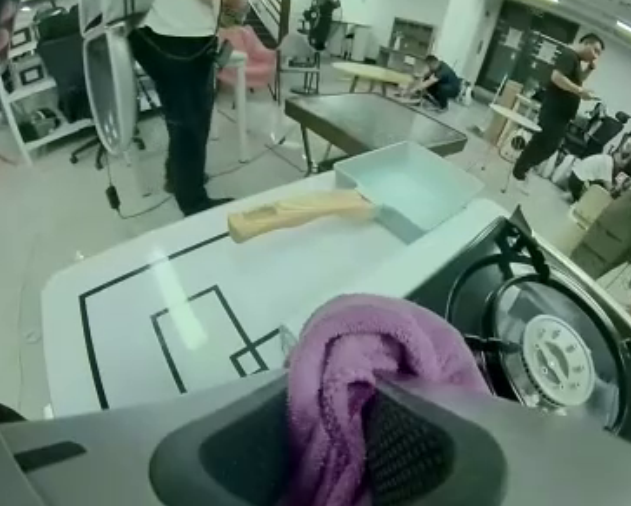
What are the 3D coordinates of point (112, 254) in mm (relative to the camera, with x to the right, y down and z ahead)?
(-232, 4, 260)

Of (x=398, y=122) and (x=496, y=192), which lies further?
(x=496, y=192)

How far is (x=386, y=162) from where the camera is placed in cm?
42.7

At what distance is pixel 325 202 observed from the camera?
26.0 cm

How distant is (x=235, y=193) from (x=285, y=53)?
2.157 meters

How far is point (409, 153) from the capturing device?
0.447m

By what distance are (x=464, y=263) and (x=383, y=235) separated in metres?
0.143

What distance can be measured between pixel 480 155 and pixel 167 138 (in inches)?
133.84

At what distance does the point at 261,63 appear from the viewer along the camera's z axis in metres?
2.781

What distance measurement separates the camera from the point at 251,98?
3.056 meters

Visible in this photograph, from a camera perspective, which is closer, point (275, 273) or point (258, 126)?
point (275, 273)

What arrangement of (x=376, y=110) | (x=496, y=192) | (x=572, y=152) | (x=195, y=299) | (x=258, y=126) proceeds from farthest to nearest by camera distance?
1. (x=572, y=152)
2. (x=258, y=126)
3. (x=496, y=192)
4. (x=376, y=110)
5. (x=195, y=299)

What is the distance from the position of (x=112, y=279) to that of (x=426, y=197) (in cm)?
45.2

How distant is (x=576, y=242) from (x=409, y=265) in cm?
194.3

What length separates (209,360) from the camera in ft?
0.674

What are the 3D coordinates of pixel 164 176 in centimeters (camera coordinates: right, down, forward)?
(-113.5, -55.9, 177.8)

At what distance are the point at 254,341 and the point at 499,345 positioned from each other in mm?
188

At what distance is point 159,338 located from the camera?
21.2 centimetres

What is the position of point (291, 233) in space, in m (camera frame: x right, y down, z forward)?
(-0.029, -0.023, 0.311)

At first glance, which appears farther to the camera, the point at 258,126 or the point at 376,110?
the point at 258,126

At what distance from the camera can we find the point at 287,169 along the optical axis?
6.419ft

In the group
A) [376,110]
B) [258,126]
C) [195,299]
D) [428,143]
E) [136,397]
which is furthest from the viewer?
[258,126]

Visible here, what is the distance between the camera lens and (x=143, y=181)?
1714mm
